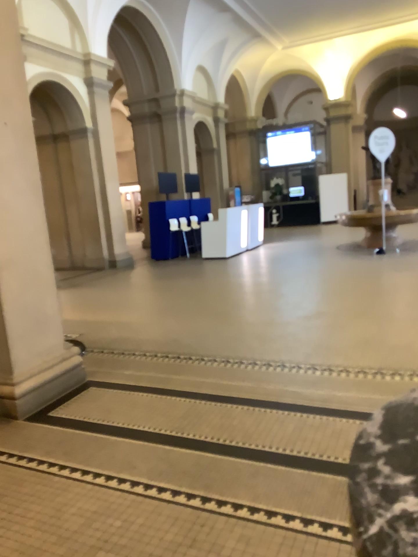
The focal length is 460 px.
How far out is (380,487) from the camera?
1.45ft

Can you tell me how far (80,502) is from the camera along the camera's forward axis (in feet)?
7.29

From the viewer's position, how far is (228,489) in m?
2.23

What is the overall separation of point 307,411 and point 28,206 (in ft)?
7.96

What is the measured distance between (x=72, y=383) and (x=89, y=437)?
0.85 meters

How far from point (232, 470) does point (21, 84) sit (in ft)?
9.72

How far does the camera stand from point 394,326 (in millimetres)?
4402

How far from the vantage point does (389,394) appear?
121 inches

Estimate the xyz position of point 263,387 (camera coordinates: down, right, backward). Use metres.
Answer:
(0.86, 0.41, -3.44)

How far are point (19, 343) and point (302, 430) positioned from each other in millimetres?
2051

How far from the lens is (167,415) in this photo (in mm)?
3064

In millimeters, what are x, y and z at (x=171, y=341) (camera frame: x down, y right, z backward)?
(687, -357, -4562)

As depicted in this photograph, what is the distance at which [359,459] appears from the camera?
484 millimetres

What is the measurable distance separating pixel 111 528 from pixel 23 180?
241cm

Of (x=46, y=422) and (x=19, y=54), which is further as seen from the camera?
(x=19, y=54)

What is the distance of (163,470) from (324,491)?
32.9 inches

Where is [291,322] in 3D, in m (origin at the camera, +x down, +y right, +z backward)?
(0.53, 0.89, -4.89)

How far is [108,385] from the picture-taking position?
12.0 feet

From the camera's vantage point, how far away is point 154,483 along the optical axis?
2326 millimetres
